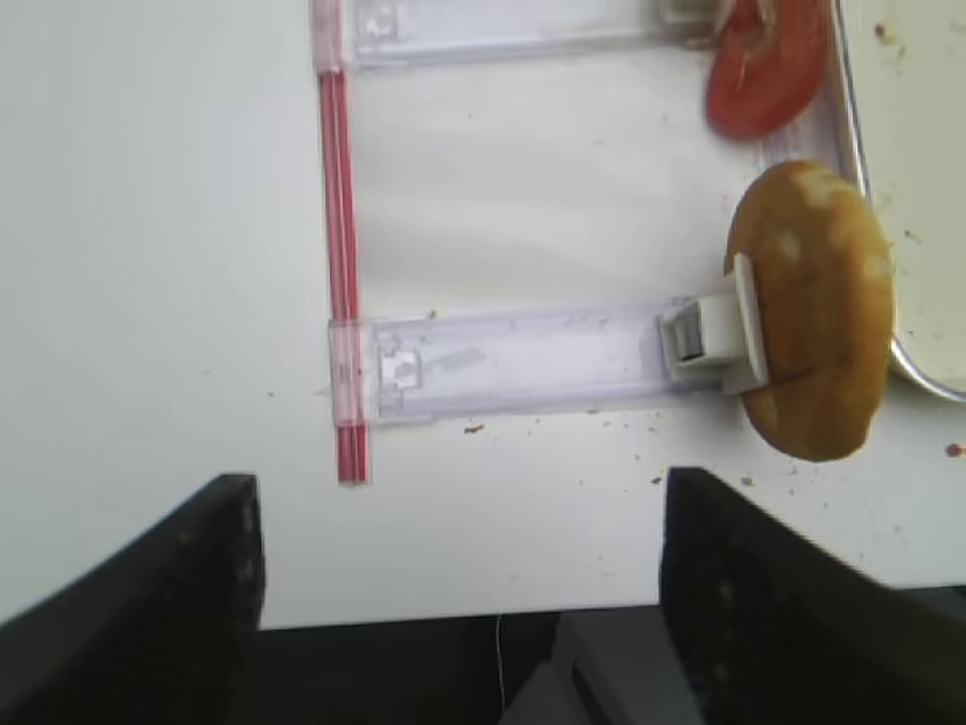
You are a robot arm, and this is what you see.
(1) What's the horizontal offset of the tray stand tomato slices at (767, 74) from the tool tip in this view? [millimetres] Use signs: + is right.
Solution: 112
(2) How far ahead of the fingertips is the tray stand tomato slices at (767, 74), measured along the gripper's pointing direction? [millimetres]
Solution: 195
